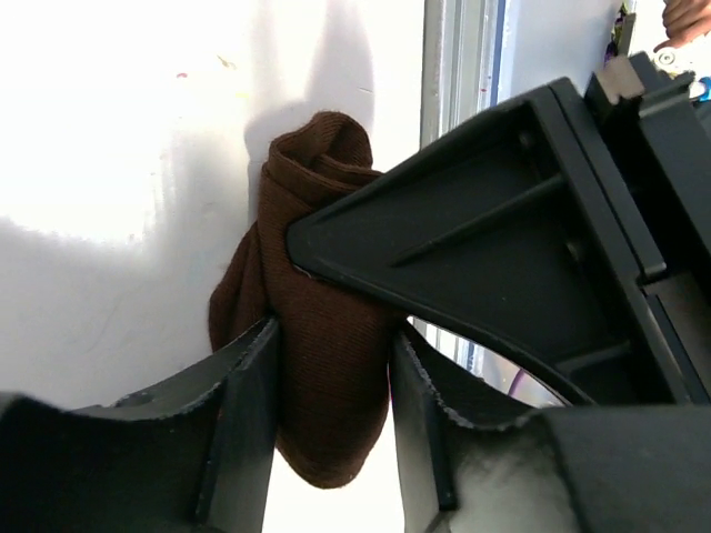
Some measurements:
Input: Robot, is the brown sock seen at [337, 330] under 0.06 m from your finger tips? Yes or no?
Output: yes
